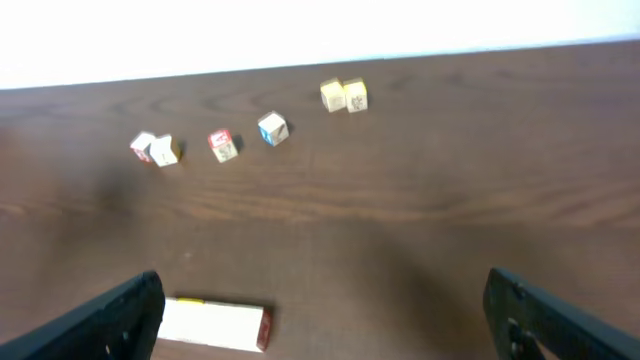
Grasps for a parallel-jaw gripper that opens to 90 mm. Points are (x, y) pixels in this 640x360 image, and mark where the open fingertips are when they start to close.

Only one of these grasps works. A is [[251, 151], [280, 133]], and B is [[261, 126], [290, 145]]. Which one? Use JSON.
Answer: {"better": "B", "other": "finger_hits_object"}

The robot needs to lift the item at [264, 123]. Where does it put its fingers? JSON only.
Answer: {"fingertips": [[261, 145], [289, 125]]}

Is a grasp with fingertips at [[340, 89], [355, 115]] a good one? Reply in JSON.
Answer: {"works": true}

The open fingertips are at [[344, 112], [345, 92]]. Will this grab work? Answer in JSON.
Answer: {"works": true}

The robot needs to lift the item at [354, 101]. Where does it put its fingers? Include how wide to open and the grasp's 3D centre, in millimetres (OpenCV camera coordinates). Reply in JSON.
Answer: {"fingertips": [[320, 112], [370, 95]], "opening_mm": 83, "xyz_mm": [43, -115, 496]}

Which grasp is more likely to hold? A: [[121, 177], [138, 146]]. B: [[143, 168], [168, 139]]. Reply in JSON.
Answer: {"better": "B", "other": "slips"}

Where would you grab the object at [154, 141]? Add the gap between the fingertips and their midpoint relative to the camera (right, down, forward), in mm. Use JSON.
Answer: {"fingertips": [[142, 169], [177, 138]], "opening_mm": 71, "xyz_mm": [-239, -39, 494]}

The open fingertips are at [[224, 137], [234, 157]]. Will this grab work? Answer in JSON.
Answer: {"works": true}

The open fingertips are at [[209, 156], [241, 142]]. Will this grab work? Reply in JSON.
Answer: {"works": true}

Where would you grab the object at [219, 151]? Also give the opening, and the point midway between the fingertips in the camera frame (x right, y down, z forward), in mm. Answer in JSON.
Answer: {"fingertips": [[209, 157], [241, 141]], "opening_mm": 51, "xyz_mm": [-135, -43, 476]}

